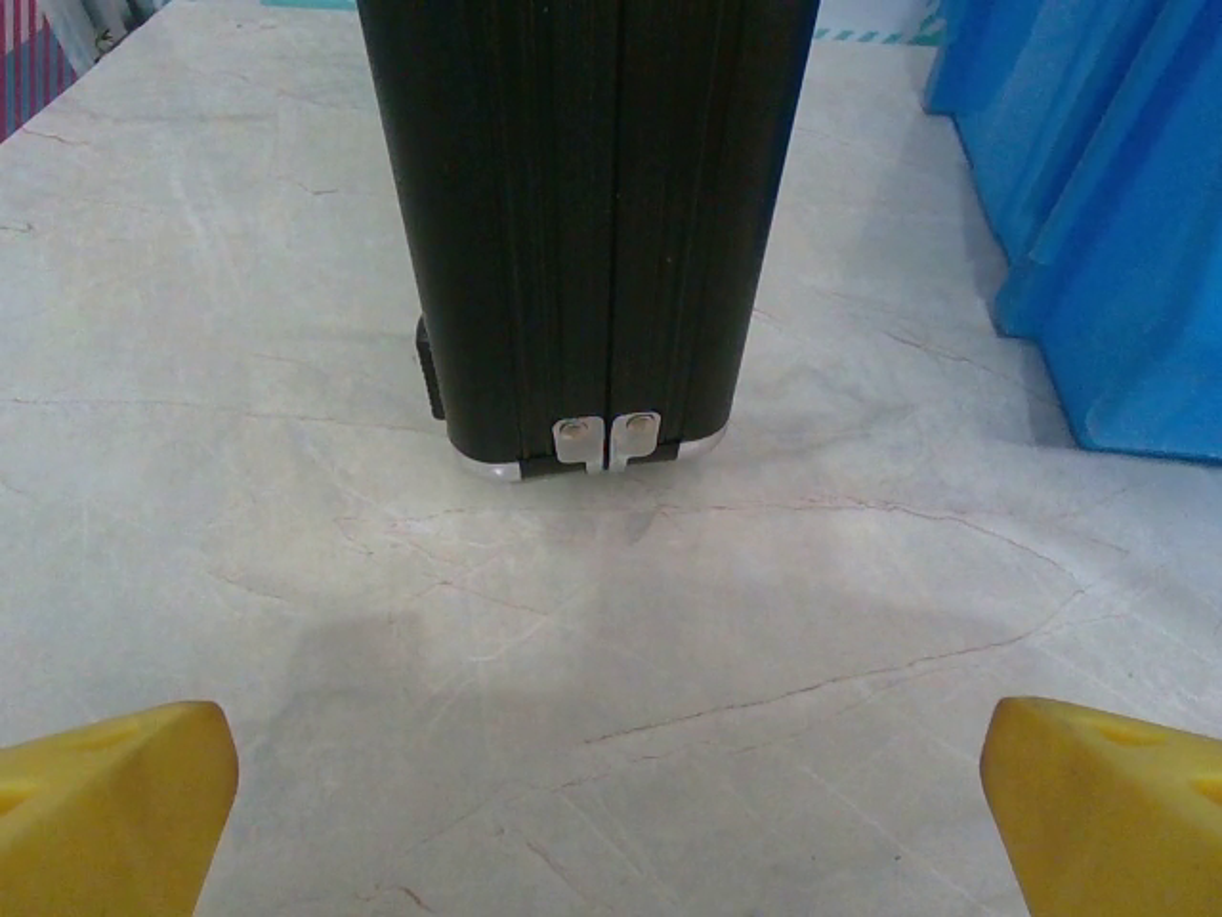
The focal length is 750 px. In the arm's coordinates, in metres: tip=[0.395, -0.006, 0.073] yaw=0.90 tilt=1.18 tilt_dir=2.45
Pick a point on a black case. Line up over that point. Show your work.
Black case: pixel (581, 211)
Where the gripper would land: (594, 859)
Gap right in the picture ≈ -0.004 m
Gap up in the picture ≈ 0.073 m
Picture right, in the arm's axes = (cos(yaw), sin(yaw)) = (cos(0.90), sin(0.90)) = (0.622, 0.783)
Picture up, in the arm's axes = (-sin(yaw), cos(yaw)) = (-0.783, 0.622)
Move = gap right * picture right + gap up * picture up = -0.004 * (0.622, 0.783) + 0.073 * (-0.783, 0.622) = (-0.060, 0.042) m
Target = tip + move = (0.395, -0.006) + (-0.060, 0.042) = (0.335, 0.036) m
Length of the move = sqrt((-0.060)^2 + 0.042^2) = 0.073 m
Lined up already (within 0.02 m)? 0.073 >= 0.02, so no
